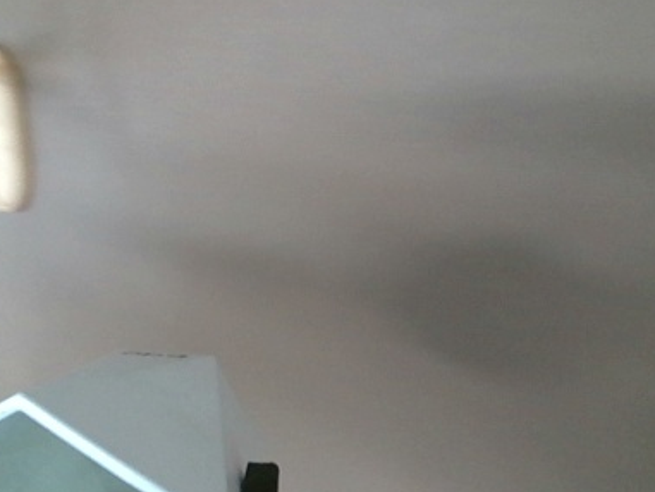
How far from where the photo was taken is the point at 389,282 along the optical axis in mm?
470

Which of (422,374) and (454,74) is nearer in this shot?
(454,74)

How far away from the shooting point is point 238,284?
58.5cm

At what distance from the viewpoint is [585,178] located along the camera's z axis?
367 mm

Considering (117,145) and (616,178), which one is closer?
(616,178)

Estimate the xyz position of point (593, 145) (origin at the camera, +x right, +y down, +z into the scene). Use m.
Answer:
(0.140, -0.053, 0.360)

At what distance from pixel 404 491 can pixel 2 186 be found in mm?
663

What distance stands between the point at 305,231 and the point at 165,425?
363 mm

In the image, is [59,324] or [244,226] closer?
[244,226]

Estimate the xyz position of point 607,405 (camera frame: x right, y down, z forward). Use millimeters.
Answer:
(157, 90, 383)

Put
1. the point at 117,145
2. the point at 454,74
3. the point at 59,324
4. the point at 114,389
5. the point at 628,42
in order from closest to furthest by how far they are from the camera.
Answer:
the point at 114,389 < the point at 628,42 < the point at 454,74 < the point at 117,145 < the point at 59,324

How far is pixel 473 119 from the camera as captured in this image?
404mm

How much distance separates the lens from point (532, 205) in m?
0.390

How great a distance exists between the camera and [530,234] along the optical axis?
1.292 feet

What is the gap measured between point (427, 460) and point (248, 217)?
0.781ft

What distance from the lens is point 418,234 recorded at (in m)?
0.447

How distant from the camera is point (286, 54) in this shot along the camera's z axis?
0.493m

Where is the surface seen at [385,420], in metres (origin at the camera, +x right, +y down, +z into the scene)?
(0.043, 0.130, 0.499)

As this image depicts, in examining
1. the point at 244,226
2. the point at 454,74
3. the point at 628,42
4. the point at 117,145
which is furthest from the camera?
the point at 117,145

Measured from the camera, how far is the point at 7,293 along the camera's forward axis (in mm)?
968

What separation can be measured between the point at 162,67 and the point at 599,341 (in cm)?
42.9

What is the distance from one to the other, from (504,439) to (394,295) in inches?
4.65

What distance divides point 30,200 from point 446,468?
643 mm
